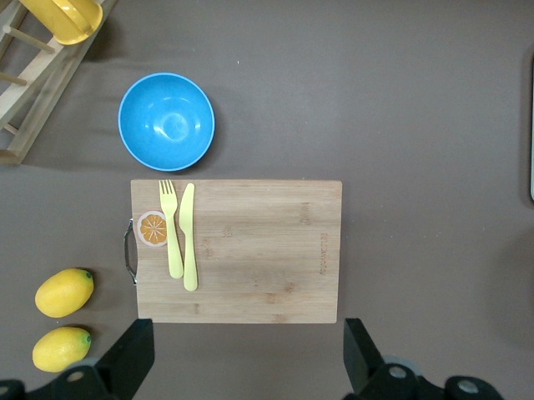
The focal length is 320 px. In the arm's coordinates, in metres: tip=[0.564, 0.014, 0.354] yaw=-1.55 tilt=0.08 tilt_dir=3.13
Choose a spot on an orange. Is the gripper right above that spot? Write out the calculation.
Orange: pixel (151, 222)
Spot straight below the gripper: (263, 205)
Error right in the picture ≈ -0.176 m
Error up in the picture ≈ -0.022 m
Picture right, in the arm's axes = (cos(yaw), sin(yaw)) = (cos(-1.55), sin(-1.55)) = (0.021, -1.000)
Picture up, in the arm's axes = (-sin(yaw), cos(yaw)) = (1.000, 0.021)
Move = error right × picture right + error up × picture up = -0.176 × (0.021, -1.000) + (-0.022) × (1.000, 0.021) = (-0.026, 0.176) m
Target = tip + move = (0.564, 0.014) + (-0.026, 0.176) = (0.538, 0.190) m
Distance to move = √((-0.026)² + 0.176²) = 0.178 m
Lined up (within 0.02 m)? 0.178 ≥ 0.02, so no
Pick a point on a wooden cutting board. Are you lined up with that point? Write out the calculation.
Wooden cutting board: pixel (268, 233)
Spot straight below the gripper: (263, 205)
Error right in the picture ≈ 0.006 m
Error up in the picture ≈ -0.045 m
Picture right, in the arm's axes = (cos(yaw), sin(yaw)) = (cos(-1.55), sin(-1.55)) = (0.021, -1.000)
Picture up, in the arm's axes = (-sin(yaw), cos(yaw)) = (1.000, 0.021)
Move = error right × picture right + error up × picture up = 0.006 × (0.021, -1.000) + (-0.045) × (1.000, 0.021) = (-0.045, -0.007) m
Target = tip + move = (0.564, 0.014) + (-0.045, -0.007) = (0.519, 0.007) m
Distance to move = √((-0.045)² + (-0.007)²) = 0.046 m
Lined up (within 0.02 m)? 0.046 ≥ 0.02, so no
